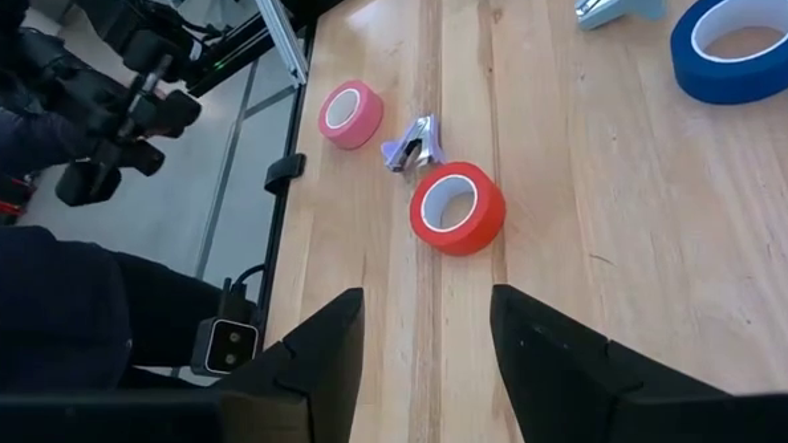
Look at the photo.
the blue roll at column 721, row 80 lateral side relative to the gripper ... right
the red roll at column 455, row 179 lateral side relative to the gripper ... right
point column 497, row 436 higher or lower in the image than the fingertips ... lower
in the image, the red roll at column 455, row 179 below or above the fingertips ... above
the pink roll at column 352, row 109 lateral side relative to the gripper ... left
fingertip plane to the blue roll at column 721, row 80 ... 5.2 inches
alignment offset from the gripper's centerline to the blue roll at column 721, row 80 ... right 6.2 inches, then up 2.0 inches
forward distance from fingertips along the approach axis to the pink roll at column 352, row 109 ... 12.5 inches
